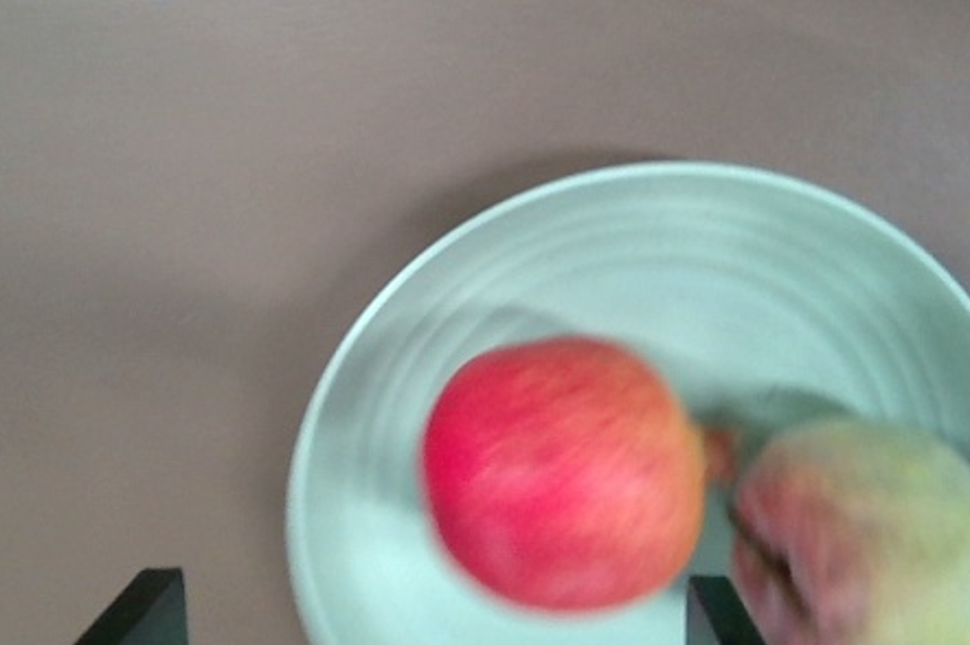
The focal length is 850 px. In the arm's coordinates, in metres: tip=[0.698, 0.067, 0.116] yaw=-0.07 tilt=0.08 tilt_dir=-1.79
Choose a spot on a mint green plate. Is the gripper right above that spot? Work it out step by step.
Mint green plate: pixel (780, 301)
Going straight down, the gripper lands at: (456, 488)
Error right in the picture: about 0.097 m
Error up in the picture: about 0.035 m
Picture right, in the arm's axes = (cos(yaw), sin(yaw)) = (cos(-0.07), sin(-0.07)) = (0.998, -0.070)
Picture up, in the arm's axes = (-sin(yaw), cos(yaw)) = (0.070, 0.998)
Move = error right * picture right + error up * picture up = 0.097 * (0.998, -0.070) + 0.035 * (0.070, 0.998) = (0.099, 0.028) m
Target = tip + move = (0.698, 0.067) + (0.099, 0.028) = (0.797, 0.095) m
Distance to move = sqrt(0.099^2 + 0.028^2) = 0.103 m
Lined up (within 0.02 m)? 0.103 >= 0.02, so no
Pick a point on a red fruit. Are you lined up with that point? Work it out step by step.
Red fruit: pixel (565, 461)
Going straight down, the gripper lands at: (456, 488)
Error right in the picture: about 0.027 m
Error up in the picture: about 0.008 m
Picture right, in the arm's axes = (cos(yaw), sin(yaw)) = (cos(-0.07), sin(-0.07)) = (0.998, -0.070)
Picture up, in the arm's axes = (-sin(yaw), cos(yaw)) = (0.070, 0.998)
Move = error right * picture right + error up * picture up = 0.027 * (0.998, -0.070) + 0.008 * (0.070, 0.998) = (0.028, 0.006) m
Target = tip + move = (0.698, 0.067) + (0.028, 0.006) = (0.726, 0.073) m
Distance to move = sqrt(0.028^2 + 0.006^2) = 0.029 m
Lined up (within 0.02 m)? 0.029 >= 0.02, so no
